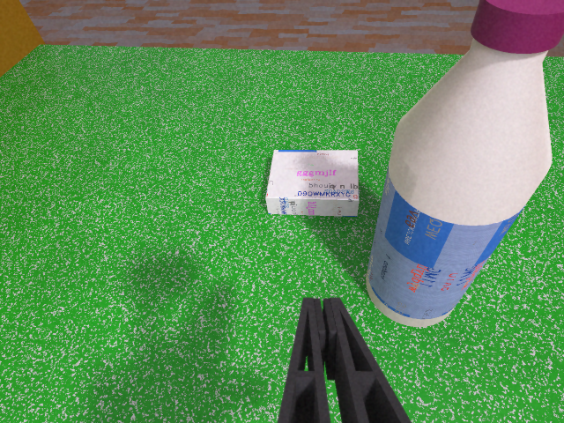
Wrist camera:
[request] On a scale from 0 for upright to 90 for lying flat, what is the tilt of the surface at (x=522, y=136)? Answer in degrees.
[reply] 27 degrees
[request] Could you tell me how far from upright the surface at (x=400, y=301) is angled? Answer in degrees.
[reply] 0 degrees
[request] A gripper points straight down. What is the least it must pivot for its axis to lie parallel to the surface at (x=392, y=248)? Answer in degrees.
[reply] 0 degrees
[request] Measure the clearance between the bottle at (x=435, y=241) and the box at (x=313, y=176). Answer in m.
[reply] 0.043 m
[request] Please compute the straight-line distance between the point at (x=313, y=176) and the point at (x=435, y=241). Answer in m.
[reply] 0.168 m
